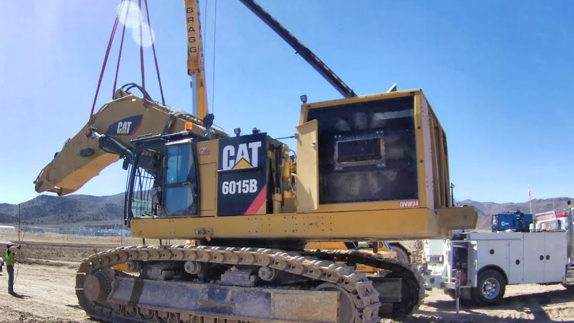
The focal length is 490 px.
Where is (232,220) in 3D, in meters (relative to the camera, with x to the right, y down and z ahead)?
(-0.87, 0.94, 7.85)

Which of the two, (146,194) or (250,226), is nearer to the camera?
(250,226)

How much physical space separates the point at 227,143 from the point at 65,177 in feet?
14.7

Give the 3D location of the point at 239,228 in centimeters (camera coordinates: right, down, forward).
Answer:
(-76, 107, 779)

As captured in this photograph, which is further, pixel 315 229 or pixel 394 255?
pixel 394 255

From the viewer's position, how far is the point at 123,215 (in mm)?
9217

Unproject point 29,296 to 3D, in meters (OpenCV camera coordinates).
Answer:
(-6.66, 3.50, 12.50)

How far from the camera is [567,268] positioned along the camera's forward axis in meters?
14.0

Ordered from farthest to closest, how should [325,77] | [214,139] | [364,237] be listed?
[325,77]
[214,139]
[364,237]

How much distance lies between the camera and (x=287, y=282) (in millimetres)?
7502

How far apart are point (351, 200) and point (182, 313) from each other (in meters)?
3.38

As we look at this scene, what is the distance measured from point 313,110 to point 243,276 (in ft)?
9.11

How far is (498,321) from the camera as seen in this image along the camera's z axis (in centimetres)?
979

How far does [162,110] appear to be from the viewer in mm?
9865

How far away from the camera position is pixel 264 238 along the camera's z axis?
7.87 m

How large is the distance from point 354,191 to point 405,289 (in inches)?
125

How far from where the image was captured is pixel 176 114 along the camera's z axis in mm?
9703

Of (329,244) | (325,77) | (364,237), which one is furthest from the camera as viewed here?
(325,77)

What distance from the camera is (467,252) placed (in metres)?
12.4

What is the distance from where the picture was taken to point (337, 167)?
7354 millimetres

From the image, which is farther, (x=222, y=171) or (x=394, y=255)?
(x=394, y=255)

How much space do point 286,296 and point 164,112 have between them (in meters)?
4.71

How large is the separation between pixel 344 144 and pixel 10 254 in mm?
11406
